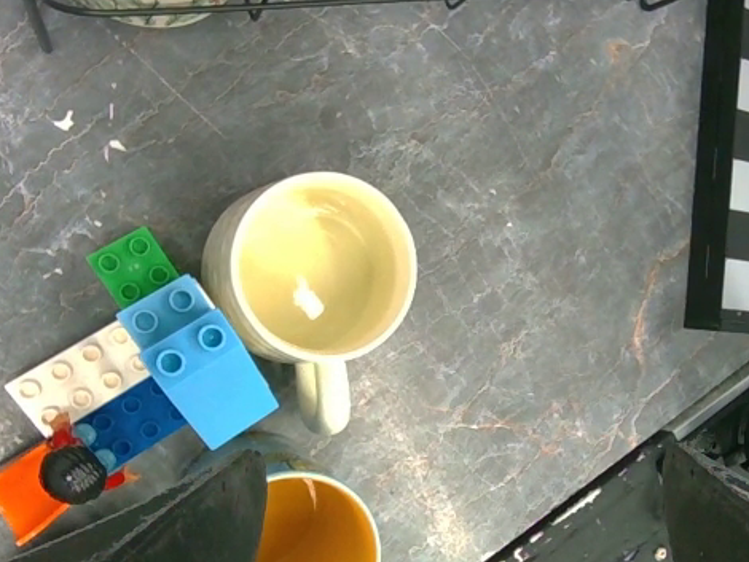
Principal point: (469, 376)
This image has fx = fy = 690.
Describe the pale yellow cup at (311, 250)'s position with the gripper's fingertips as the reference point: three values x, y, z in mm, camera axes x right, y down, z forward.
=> [-90, -92, 253]
